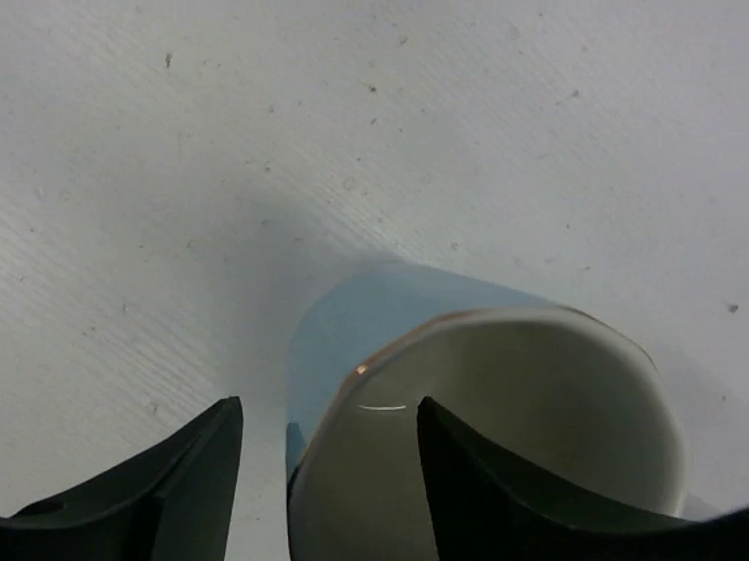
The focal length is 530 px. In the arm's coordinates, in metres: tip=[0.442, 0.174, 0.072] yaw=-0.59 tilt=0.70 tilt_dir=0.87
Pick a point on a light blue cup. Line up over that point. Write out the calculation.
Light blue cup: pixel (481, 388)
Going straight down, the gripper lands at: (315, 354)
Offset right in the image ≈ 0.061 m
Offset up in the image ≈ -0.012 m
Image right, in the arm's axes = (cos(yaw), sin(yaw)) = (cos(-0.59), sin(-0.59)) = (0.831, -0.556)
Image up, in the arm's axes = (-sin(yaw), cos(yaw)) = (0.556, 0.831)
Move = offset right · image right + offset up · image up = 0.061 · (0.831, -0.556) + (-0.012) · (0.556, 0.831) = (0.044, -0.044) m
Target = tip + move = (0.442, 0.174) + (0.044, -0.044) = (0.486, 0.130) m
Length of the move = √(0.044² + (-0.044)²) = 0.062 m
Already lined up (within 0.02 m)? 0.062 ≥ 0.02, so no
